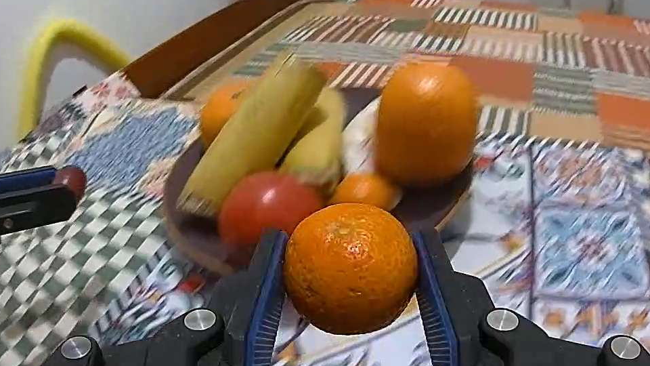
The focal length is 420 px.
If the only one of the large orange located at (349,263) and the red tomato located at (269,199) left unmoved is the one nearest the lens, is the large orange located at (349,263) left unmoved?
yes
To widen the gap between the large orange located at (349,263) and the small orange located at (213,116) by nudging only the small orange located at (213,116), which side of the small orange located at (213,116) do you touch, right or left, in the camera's view?
right
If a gradient fades the image to black at its bottom edge, which of the small orange located at (213,116) or the red tomato located at (269,199) would be dimmed more?
the red tomato
From the camera, which is not to the right of the other, the large orange located at (349,263) or the small orange located at (213,116)?
the small orange
